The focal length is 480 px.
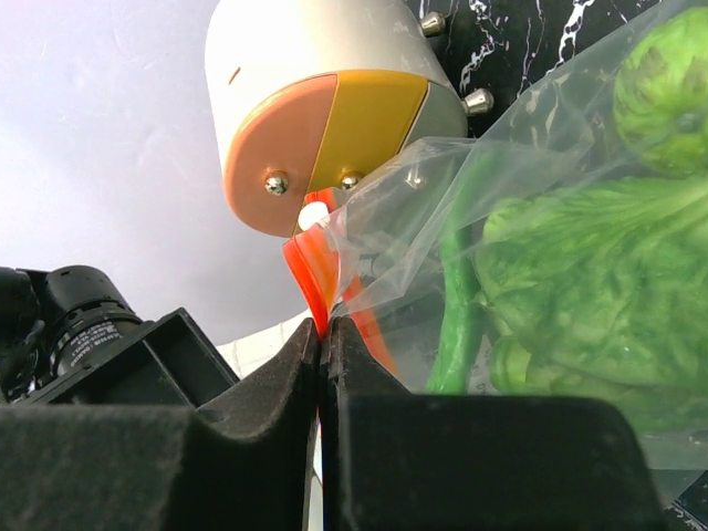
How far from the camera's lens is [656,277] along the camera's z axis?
0.231m

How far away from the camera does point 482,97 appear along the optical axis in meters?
0.455

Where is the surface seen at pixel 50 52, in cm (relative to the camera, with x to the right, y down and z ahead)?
(-38.1, -26.7, 59.5)

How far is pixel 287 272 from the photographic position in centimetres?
83.1

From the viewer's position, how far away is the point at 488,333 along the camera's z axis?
226 millimetres

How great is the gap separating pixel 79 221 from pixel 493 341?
0.649 metres

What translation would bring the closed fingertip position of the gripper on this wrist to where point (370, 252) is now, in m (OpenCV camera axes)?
(0.016, -0.024, 0.046)

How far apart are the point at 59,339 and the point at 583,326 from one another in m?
0.288

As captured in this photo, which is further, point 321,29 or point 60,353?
point 321,29

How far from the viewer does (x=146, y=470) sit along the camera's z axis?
30mm

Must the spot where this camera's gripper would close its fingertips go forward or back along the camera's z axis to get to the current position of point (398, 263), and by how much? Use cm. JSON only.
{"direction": "forward", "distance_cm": 5.6}

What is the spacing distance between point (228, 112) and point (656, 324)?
0.359 metres

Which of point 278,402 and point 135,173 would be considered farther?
point 135,173

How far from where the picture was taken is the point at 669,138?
0.266 meters

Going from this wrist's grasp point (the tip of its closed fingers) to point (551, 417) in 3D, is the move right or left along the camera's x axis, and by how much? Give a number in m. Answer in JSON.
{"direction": "right", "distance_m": 0.023}

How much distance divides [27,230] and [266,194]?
41.7 centimetres

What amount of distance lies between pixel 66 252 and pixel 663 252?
72.4cm

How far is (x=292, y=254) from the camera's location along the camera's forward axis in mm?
170

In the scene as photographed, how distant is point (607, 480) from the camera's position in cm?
3.1

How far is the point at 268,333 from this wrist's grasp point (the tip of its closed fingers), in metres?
0.414

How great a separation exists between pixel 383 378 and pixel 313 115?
337 millimetres

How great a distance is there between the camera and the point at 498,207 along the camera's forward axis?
0.242 metres

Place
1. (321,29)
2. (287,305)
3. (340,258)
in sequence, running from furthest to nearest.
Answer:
(287,305) → (321,29) → (340,258)

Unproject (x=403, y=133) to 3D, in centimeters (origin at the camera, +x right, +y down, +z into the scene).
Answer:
(4.4, -11.9, 43.4)

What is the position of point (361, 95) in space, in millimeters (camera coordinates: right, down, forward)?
(6, -136, 386)

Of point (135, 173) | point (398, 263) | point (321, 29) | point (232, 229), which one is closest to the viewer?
point (398, 263)

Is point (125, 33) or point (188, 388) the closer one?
point (188, 388)
